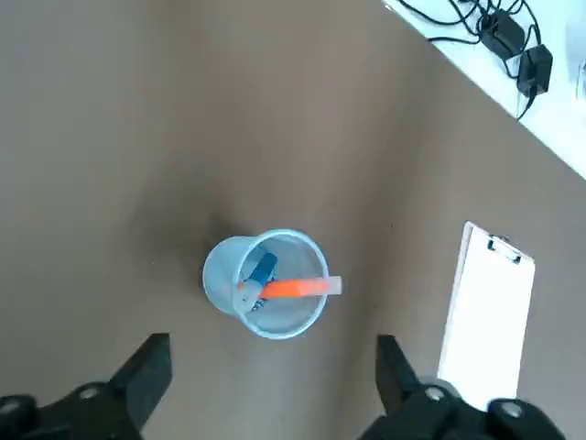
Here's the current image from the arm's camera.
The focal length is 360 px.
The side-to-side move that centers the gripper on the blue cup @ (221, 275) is 0.059 m left.
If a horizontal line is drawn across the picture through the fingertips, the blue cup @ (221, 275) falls above it.
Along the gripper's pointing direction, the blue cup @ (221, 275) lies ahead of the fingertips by 0.157 m.
